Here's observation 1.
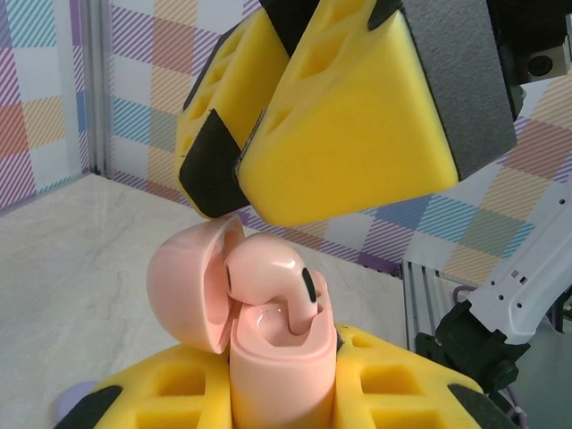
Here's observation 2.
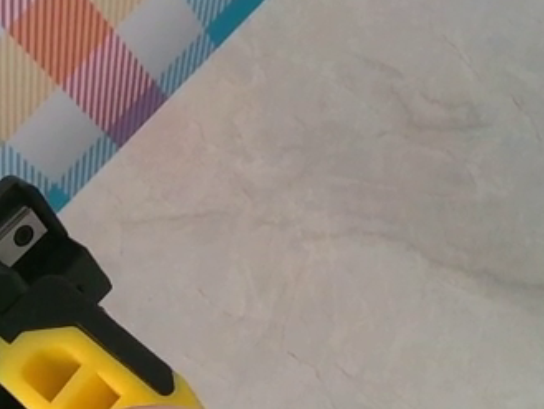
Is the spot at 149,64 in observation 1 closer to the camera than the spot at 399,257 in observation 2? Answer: No
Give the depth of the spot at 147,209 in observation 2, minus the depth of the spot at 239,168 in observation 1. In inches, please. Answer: 23.1 inches
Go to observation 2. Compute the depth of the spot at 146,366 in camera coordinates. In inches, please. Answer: 5.1 inches
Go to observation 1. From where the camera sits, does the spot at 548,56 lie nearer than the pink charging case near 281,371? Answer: No
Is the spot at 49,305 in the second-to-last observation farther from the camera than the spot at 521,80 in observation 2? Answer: No
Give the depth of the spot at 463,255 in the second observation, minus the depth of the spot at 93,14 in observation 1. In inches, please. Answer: -6.8 inches
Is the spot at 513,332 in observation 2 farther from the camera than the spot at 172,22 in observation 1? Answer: No
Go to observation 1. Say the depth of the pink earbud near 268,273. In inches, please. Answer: 2.7 inches
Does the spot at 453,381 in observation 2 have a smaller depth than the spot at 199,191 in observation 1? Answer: No
